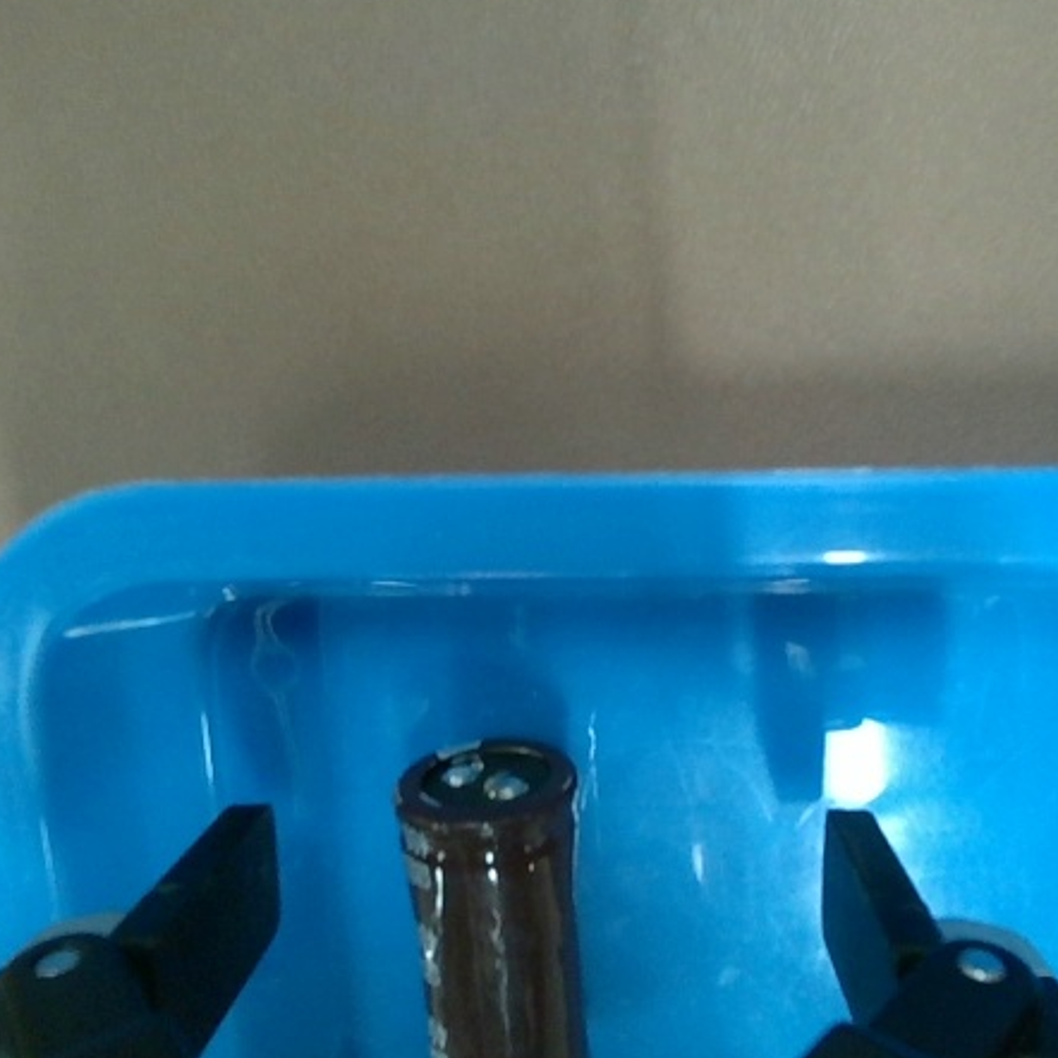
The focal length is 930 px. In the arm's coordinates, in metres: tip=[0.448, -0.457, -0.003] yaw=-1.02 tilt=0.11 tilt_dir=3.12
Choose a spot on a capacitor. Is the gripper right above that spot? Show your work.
Capacitor: pixel (494, 934)
Where the gripper would land: (550, 861)
Offset right in the picture ≈ -0.006 m
Offset up in the picture ≈ 0.000 m
Picture right, in the arm's axes = (cos(yaw), sin(yaw)) = (cos(-1.02), sin(-1.02)) = (0.523, -0.852)
Picture up, in the arm's axes = (-sin(yaw), cos(yaw)) = (0.852, 0.523)
Move = offset right · picture right + offset up · picture up = -0.006 · (0.523, -0.852) + 0.000 · (0.852, 0.523) = (-0.003, 0.005) m
Target = tip + move = (0.448, -0.457) + (-0.003, 0.005) = (0.445, -0.452) m
Distance to move = √((-0.003)² + 0.005²) = 0.006 m
Lined up (within 0.02 m)? 0.006 < 0.02, so yes
